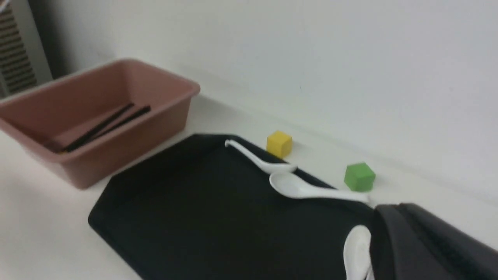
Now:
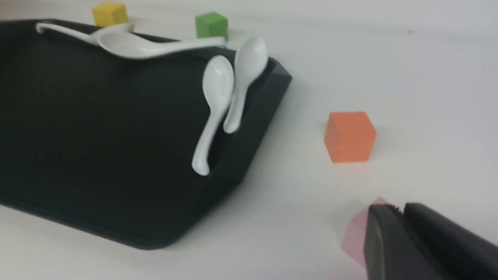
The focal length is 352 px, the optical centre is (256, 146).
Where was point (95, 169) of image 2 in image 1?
out of view
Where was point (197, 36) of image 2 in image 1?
[345, 180]
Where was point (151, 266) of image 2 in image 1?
out of view
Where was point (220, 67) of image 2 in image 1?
[360, 235]
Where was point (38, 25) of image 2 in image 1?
[226, 141]
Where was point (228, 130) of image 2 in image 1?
out of view
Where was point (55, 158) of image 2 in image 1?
out of view
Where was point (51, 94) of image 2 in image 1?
[228, 216]
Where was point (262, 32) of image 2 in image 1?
[404, 186]
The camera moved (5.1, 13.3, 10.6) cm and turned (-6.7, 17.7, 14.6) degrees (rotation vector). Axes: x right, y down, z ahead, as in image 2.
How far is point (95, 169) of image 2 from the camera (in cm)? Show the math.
Match in image 1: out of view, so can't triangulate
Depth ≈ 31.7 cm
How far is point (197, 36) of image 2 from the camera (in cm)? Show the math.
Match in image 1: (345, 180)
Lens distortion: small
Corrected for the turn = (345, 180) rotated by (6.7, -17.7, -14.6) degrees = (236, 129)
Shift in y = 129 - 36 = 93 px
Pixels from centre = 129 - 146 = -17 px
Depth = (focal length · move down - pixels from centre · move ahead) / shift = (352 · 13.3 - (-17) · 10.6) / 93 = (4681.6 - (-180.2)) / 93 = 4861.8 / 93 = 52.3 cm
